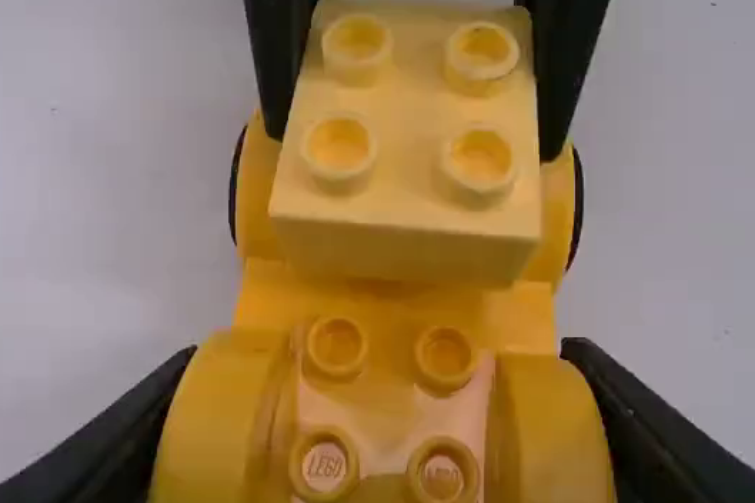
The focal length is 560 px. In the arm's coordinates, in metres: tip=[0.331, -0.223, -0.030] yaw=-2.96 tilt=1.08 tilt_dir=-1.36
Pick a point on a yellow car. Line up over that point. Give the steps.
Yellow car: pixel (394, 306)
Where the gripper would land: (383, 373)
Gap right in the picture ≈ 0.002 m
Gap up in the picture ≈ 0.008 m
Picture right, in the arm's axes = (cos(yaw), sin(yaw)) = (cos(-2.96), sin(-2.96)) = (-0.984, -0.181)
Picture up, in the arm's axes = (-sin(yaw), cos(yaw)) = (0.181, -0.984)
Move = gap right × picture right + gap up × picture up = 0.002 × (-0.984, -0.181) + 0.008 × (0.181, -0.984) = (-0.001, -0.008) m
Target = tip + move = (0.331, -0.223) + (-0.001, -0.008) = (0.330, -0.231) m
Length of the move = √((-0.001)² + (-0.008)²) = 0.008 m
Already lined up (within 0.02 m)? 0.008 < 0.02, so yes
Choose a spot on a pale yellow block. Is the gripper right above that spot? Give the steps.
Pale yellow block: pixel (404, 210)
Where the gripper would land: (383, 373)
Gap right in the picture ≈ 0.005 m
Gap up in the picture ≈ 0.009 m
Picture right, in the arm's axes = (cos(yaw), sin(yaw)) = (cos(-2.96), sin(-2.96)) = (-0.984, -0.181)
Picture up, in the arm's axes = (-sin(yaw), cos(yaw)) = (0.181, -0.984)
Move = gap right × picture right + gap up × picture up = 0.005 × (-0.984, -0.181) + 0.009 × (0.181, -0.984) = (-0.003, -0.010) m
Target = tip + move = (0.331, -0.223) + (-0.003, -0.010) = (0.328, -0.233) m
Length of the move = √((-0.003)² + (-0.010)²) = 0.010 m
Lined up (within 0.02 m)? 0.010 < 0.02, so yes
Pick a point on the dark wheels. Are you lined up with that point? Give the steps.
Dark wheels: pixel (578, 212)
Where the gripper would land: (383, 373)
Gap right in the picture ≈ 0.036 m
Gap up in the picture ≈ 0.025 m
Picture right, in the arm's axes = (cos(yaw), sin(yaw)) = (cos(-2.96), sin(-2.96)) = (-0.984, -0.181)
Picture up, in the arm's axes = (-sin(yaw), cos(yaw)) = (0.181, -0.984)
Move = gap right × picture right + gap up × picture up = 0.036 × (-0.984, -0.181) + 0.025 × (0.181, -0.984) = (-0.031, -0.031) m
Target = tip + move = (0.331, -0.223) + (-0.031, -0.031) = (0.300, -0.254) m
Length of the move = √((-0.031)² + (-0.031)²) = 0.044 m
Lined up (within 0.02 m)? 0.044 ≥ 0.02, so no
